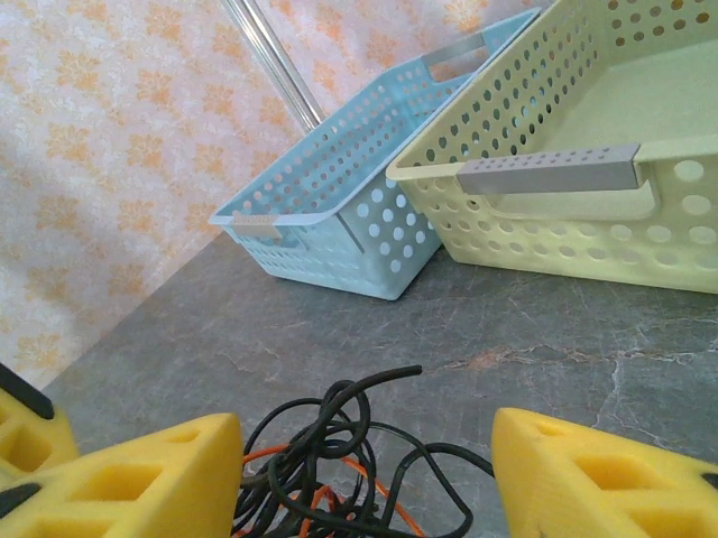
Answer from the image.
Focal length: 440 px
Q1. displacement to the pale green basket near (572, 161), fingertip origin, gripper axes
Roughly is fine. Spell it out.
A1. right eighty millimetres / up thirty-five millimetres / forward ninety-nine millimetres

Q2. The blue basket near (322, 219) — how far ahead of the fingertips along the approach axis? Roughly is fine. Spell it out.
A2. one hundred seventy-one millimetres

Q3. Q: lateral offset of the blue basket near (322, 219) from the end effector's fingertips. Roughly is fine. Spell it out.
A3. left twenty-four millimetres

